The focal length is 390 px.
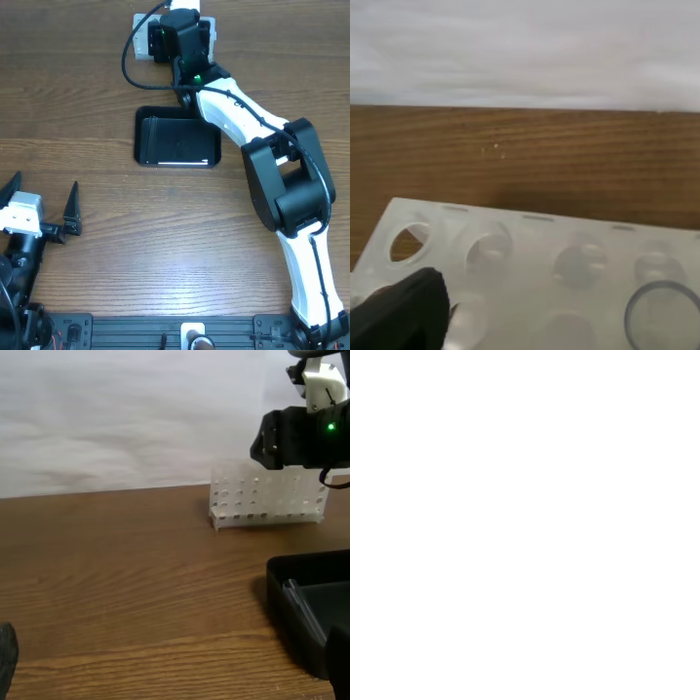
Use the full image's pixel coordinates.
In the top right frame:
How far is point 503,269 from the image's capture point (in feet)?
0.447

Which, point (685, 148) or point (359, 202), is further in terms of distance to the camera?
point (359, 202)

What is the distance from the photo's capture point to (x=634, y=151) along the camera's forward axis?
0.840 feet

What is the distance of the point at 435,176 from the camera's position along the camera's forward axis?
0.290 metres

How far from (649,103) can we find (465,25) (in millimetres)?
132

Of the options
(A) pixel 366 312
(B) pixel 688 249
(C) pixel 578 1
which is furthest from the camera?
(C) pixel 578 1

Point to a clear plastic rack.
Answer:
(578, 271)

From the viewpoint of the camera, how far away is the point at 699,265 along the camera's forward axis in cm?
11.6

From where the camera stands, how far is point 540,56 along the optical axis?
0.262m

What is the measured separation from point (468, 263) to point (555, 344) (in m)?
0.041

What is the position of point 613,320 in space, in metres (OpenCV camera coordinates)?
(0.027, 0.045, 0.118)

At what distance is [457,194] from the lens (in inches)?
10.85

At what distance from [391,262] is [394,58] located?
19.9cm

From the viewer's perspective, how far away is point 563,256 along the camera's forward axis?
0.434ft

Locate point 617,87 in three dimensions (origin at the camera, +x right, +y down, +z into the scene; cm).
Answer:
(6.5, -6.1, 26.4)

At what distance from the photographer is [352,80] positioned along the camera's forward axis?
0.337 m

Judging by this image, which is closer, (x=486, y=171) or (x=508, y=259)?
(x=508, y=259)
